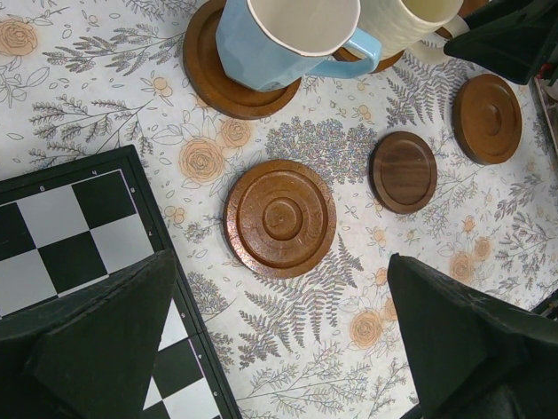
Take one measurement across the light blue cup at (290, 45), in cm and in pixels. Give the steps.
Physical size ≈ 12.1 cm
Edges: (217, 45), (381, 45)
Size in pixels = 381 − 217 = 164 px
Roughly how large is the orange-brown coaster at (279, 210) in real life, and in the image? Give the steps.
Physical size ≈ 10.8 cm
Edges: (280, 160), (280, 278)
Size in pixels = 278 − 160 = 118 px
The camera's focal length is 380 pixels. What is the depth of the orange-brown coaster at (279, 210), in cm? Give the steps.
Depth = focal length × physical size ÷ size in pixels = 380 × 10.8 ÷ 118 = 34.8 cm
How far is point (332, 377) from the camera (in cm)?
38.3
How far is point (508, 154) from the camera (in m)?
0.47
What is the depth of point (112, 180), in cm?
28.5
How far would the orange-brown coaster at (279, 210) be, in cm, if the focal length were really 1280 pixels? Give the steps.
Depth = focal length × physical size ÷ size in pixels = 1280 × 10.8 ÷ 118 = 117.2 cm
